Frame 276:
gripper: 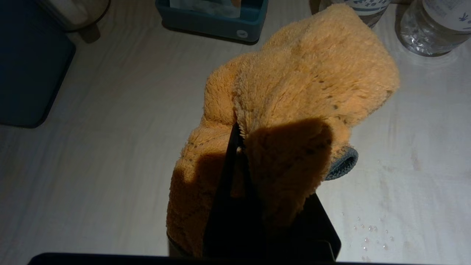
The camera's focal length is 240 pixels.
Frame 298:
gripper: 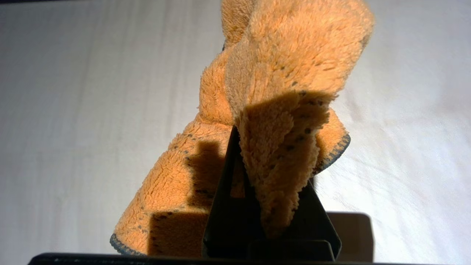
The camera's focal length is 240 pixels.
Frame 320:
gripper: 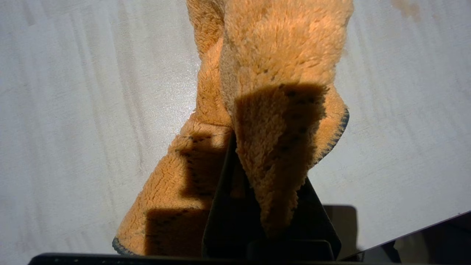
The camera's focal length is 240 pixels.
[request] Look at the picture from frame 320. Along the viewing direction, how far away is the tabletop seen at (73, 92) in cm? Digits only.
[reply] 14.7
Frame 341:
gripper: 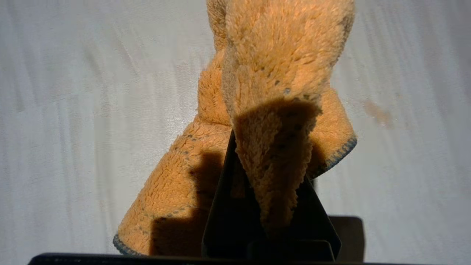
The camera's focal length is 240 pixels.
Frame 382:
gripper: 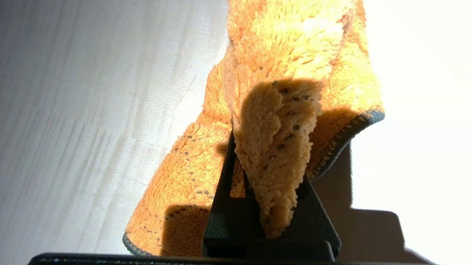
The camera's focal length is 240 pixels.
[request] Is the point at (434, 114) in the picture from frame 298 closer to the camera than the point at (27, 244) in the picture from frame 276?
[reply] Yep
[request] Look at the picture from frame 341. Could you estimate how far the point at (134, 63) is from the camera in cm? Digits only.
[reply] 16.2
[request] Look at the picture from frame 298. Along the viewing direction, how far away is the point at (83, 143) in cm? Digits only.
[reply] 16.0
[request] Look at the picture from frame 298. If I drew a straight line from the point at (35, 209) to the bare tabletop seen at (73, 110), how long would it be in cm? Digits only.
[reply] 6.9
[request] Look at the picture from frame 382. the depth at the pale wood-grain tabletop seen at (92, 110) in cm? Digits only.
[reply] 17.6
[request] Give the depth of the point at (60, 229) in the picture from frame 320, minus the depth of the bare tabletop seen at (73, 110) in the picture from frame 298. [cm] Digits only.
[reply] -2.3
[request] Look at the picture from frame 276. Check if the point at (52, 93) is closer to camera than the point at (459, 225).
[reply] Nope
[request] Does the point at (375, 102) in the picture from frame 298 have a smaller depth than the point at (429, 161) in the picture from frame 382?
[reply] Nope
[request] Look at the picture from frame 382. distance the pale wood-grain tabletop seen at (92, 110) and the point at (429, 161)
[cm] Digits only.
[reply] 21.1
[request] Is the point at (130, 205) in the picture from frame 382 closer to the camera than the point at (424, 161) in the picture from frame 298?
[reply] Nope
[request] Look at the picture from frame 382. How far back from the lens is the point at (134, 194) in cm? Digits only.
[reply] 15.8
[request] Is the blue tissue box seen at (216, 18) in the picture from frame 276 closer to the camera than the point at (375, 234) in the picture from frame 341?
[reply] Nope
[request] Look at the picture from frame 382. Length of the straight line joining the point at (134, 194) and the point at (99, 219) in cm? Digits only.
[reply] 3.3
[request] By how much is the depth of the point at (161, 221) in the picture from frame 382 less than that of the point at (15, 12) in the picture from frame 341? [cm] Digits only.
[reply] 5.0
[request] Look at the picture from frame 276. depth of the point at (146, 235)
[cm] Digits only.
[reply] 21.8
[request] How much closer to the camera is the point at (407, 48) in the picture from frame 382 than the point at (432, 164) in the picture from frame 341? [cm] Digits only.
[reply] 2.8
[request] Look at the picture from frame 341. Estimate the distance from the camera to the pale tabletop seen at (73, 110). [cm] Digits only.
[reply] 15.7
